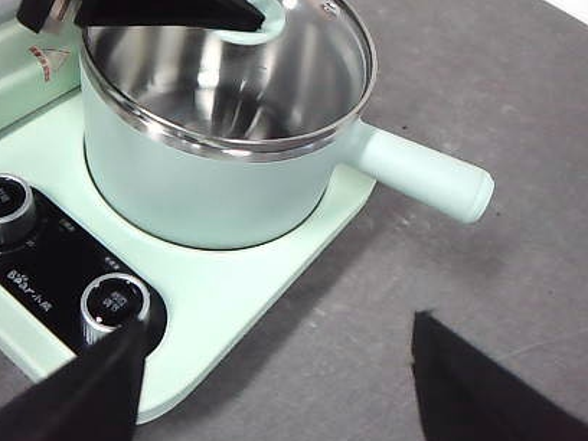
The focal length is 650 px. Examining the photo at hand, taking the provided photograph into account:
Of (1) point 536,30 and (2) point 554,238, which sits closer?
(2) point 554,238

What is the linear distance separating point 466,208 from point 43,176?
236 mm

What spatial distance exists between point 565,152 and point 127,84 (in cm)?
38.4

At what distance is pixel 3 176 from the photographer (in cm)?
33.8

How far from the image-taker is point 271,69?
381 millimetres

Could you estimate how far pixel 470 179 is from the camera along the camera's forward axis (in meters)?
0.349

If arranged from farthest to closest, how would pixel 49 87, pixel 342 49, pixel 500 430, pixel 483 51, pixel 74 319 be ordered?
pixel 483 51, pixel 49 87, pixel 342 49, pixel 74 319, pixel 500 430

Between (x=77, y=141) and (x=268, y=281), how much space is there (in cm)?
14.4

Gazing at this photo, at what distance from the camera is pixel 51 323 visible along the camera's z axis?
1.048 ft

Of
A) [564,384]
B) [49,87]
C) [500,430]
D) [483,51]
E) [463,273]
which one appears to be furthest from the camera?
[483,51]

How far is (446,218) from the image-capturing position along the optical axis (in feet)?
1.612

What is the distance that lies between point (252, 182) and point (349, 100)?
73mm

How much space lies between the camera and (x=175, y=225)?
13.79 inches

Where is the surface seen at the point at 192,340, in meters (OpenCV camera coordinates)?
(-0.052, 0.061, 0.332)

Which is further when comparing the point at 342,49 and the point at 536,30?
the point at 536,30

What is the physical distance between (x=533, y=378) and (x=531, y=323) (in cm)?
4.0

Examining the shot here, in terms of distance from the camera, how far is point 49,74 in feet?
1.251

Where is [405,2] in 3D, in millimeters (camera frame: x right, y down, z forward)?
(112, -219, 643)

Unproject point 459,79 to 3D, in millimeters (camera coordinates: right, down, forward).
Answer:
(150, -128, 590)

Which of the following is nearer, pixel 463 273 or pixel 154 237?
pixel 154 237

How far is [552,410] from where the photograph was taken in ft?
0.290

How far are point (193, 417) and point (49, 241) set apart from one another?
4.91 inches

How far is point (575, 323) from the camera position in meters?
0.463
